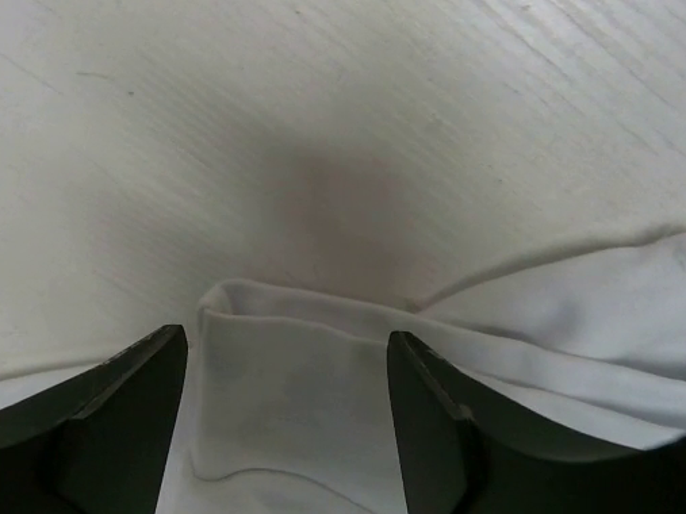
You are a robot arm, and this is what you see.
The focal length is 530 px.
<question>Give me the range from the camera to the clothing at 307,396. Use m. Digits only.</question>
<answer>0.180</answer>
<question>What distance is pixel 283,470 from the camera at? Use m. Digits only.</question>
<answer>0.194</answer>
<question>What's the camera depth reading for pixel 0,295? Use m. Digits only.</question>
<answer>0.174</answer>
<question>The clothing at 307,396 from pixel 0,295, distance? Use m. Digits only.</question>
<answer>0.112</answer>
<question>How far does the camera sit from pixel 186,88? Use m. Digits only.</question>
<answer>0.142</answer>
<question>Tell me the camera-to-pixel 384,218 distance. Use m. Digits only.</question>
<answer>0.152</answer>
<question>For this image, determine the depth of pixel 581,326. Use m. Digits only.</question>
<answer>0.160</answer>
